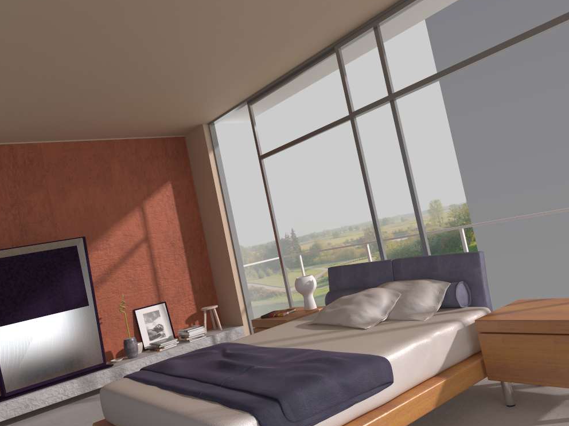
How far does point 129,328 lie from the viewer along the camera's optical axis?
21.9 feet

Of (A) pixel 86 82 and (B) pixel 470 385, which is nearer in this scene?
(B) pixel 470 385

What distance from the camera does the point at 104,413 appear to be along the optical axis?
356cm

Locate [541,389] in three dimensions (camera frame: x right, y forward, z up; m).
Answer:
(1.70, 3.35, -1.17)

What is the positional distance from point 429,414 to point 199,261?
4695mm

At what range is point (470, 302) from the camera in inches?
147

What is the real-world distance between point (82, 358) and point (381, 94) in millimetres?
20864

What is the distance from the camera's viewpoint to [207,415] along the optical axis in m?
2.43

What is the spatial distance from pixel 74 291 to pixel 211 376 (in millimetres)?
3542

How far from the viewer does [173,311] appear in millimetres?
7073

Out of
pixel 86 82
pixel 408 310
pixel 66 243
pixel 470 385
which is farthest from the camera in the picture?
pixel 66 243

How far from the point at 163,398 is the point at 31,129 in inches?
166

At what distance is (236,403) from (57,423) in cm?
347

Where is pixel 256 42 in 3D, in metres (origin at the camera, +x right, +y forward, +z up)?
(-0.26, 4.71, 1.58)

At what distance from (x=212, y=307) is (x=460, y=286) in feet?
13.5

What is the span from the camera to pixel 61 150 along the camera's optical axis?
6540 mm

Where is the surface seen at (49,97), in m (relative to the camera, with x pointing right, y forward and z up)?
(-2.32, 5.00, 1.14)

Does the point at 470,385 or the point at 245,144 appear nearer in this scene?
the point at 470,385

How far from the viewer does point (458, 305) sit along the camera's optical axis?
3669 millimetres

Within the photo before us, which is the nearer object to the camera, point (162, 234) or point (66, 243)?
point (66, 243)

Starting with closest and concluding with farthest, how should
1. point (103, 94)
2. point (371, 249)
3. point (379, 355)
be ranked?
point (379, 355) < point (103, 94) < point (371, 249)

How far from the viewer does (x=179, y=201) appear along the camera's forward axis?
7403 millimetres

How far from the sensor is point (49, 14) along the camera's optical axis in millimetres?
3484
